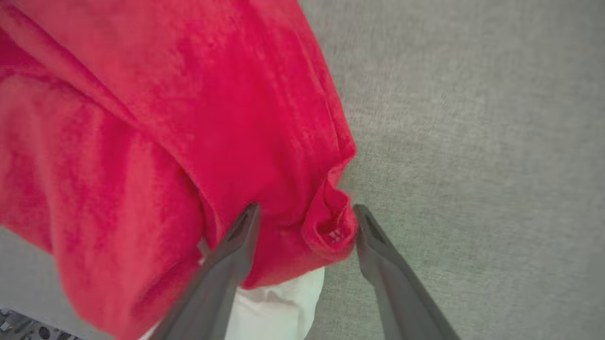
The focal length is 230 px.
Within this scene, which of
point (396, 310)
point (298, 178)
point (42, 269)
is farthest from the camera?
point (42, 269)

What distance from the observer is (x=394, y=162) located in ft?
0.394

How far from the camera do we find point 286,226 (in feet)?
0.358

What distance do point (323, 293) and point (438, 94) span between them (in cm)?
12.2

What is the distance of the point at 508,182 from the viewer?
117 mm

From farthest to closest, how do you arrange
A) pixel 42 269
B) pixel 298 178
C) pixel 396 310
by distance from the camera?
pixel 42 269
pixel 298 178
pixel 396 310

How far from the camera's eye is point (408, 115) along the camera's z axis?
0.387 ft

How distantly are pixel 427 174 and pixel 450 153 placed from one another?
1.6cm

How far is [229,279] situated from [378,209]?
0.268ft

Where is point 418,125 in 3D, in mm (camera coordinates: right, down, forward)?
(59, -22, 118)

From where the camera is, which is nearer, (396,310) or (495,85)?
(396,310)

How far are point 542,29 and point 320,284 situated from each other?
177 mm

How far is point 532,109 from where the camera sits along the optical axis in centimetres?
11.5

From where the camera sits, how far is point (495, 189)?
118 mm

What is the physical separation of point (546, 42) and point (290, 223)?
0.162m

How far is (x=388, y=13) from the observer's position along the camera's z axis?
11.6 centimetres

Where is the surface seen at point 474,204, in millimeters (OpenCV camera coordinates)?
(89, 18, 119)

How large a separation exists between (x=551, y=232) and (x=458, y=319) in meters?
0.068

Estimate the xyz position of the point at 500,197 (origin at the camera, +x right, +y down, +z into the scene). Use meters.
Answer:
(0.102, 0.015, 0.118)

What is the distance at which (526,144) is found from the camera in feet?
0.381

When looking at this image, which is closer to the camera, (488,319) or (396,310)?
(396,310)

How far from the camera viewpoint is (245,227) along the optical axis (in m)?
0.087

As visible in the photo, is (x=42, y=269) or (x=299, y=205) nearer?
(x=299, y=205)
